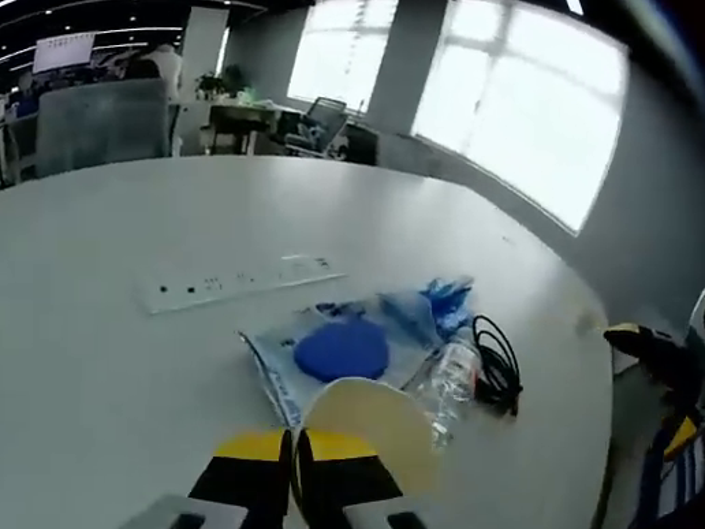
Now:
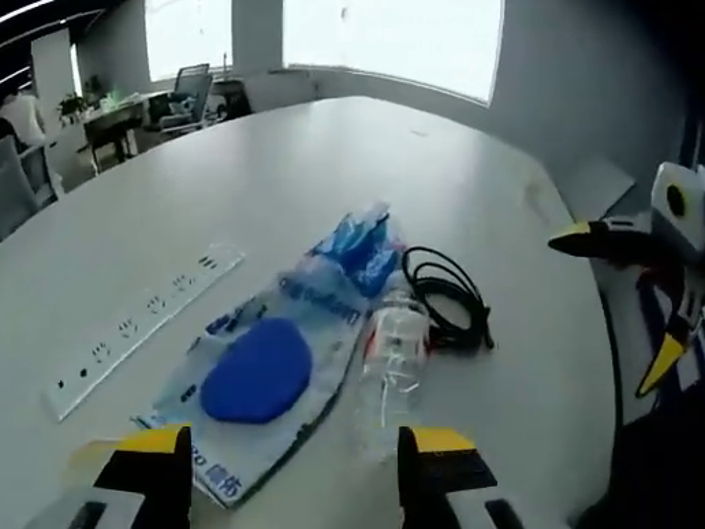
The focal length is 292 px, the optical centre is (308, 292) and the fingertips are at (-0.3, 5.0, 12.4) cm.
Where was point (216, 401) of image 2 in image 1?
[307, 358]
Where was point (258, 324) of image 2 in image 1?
[355, 320]
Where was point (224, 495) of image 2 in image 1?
[292, 423]
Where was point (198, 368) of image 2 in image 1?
[299, 329]
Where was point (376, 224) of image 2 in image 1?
[460, 290]
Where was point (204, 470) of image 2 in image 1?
[283, 399]
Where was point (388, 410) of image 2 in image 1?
[444, 408]
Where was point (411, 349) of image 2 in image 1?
[467, 376]
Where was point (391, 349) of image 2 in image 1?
[453, 369]
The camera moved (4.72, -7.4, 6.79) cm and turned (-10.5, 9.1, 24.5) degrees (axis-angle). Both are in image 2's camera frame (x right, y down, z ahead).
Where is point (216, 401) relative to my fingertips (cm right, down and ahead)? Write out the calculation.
In image 1: (307, 358)
Lens distortion: too large to triangulate
Depth by eye ≈ 22.4 cm
Right of the camera ≈ -7.7 cm
Down from the camera ≈ 9.1 cm
Offset = (right, down, depth) - fingertips = (-7.7, 9.1, 22.4) - (-0.3, 5.0, 12.4) = (-7.4, 4.1, 10.0) cm
Is that point where the fingertips would close? no
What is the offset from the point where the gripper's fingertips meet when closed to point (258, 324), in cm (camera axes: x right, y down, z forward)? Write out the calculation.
In image 1: (355, 320)
Lens distortion: small
Without the rotation = (355, 320) rotated by (10.5, -9.1, -24.5) degrees = (306, 256)
Shift in y = 256 - 324 = -68 px
Pixels from centre = 256 - 292 = -36 px
Depth = (focal length × move down - pixels from centre × move ahead) / shift = (292 × (-7.4) - (-36) × 6.79) / (-68) = (-2160.8 - (-244.44)) / (-68) = -1916.36 / (-68) = 28.2 cm
Right of the camera = (x - centre x) × depth / focal length = (258 - 308) × 28.2 / 292 = -4.8 cm
Down from the camera = (y - centre y) × depth / focal length = (324 - 292) × 28.2 / 292 = 3.1 cm
Offset = (right, down, depth) - fingertips = (-4.8, 3.1, 28.2) - (-0.3, 5.0, 12.4) = (-4.5, -1.9, 15.8) cm
Is that point where the fingertips would close? no
